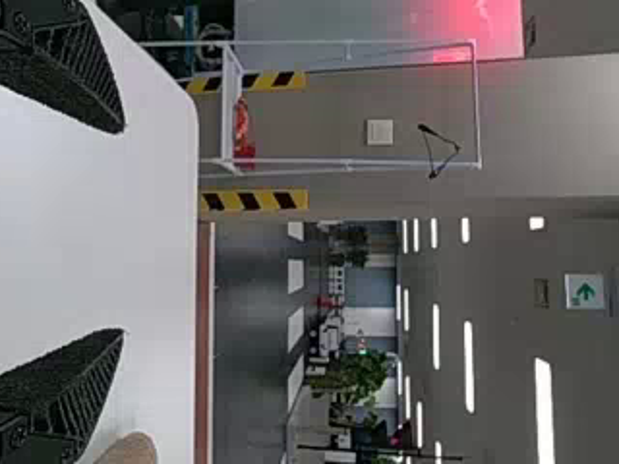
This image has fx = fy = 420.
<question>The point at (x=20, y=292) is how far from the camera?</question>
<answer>28.1cm, roughly.</answer>
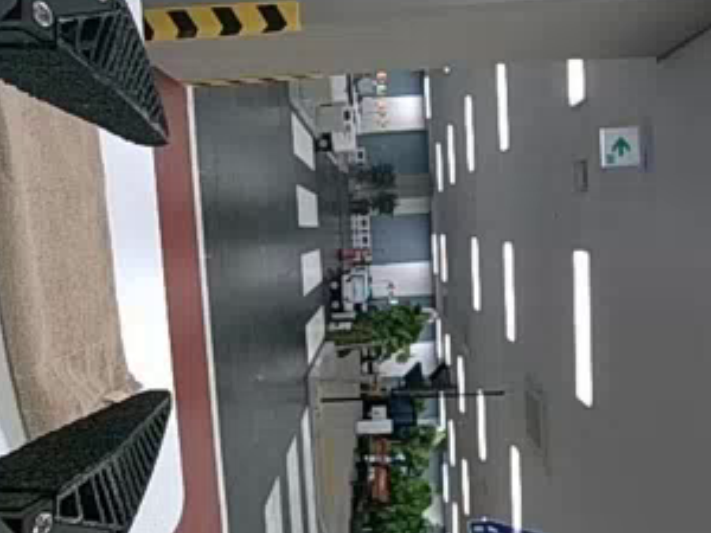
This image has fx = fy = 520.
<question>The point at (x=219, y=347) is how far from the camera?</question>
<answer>338.7cm, roughly.</answer>
